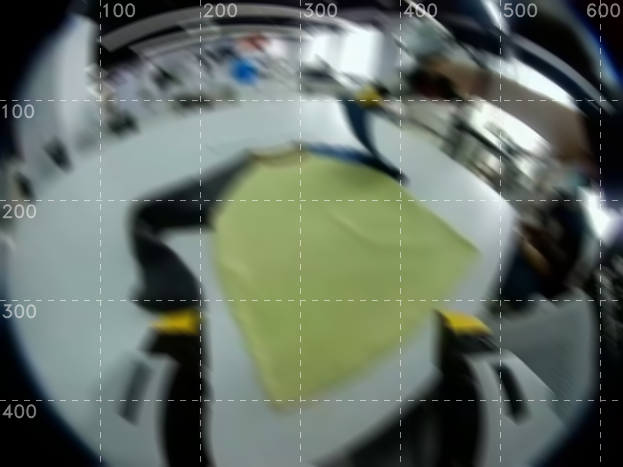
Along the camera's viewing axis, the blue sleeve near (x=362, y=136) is 34.3 cm out.
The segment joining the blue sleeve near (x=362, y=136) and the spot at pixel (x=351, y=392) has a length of 37.7 cm.
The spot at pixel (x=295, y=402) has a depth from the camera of 13.1 cm.
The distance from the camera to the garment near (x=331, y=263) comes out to 24.3 cm.
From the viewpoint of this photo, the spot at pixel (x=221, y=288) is 20.3 cm away.
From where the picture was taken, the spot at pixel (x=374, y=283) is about 22.9 cm away.
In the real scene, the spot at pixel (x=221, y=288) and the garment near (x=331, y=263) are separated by 13.0 cm, point to point.
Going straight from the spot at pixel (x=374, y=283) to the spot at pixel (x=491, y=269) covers 23.3 cm.
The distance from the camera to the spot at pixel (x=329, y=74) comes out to 220.7 cm.
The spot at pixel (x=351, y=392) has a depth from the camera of 14.2 cm.
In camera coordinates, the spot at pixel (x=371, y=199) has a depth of 34.2 cm.
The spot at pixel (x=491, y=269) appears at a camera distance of 25.9 cm.
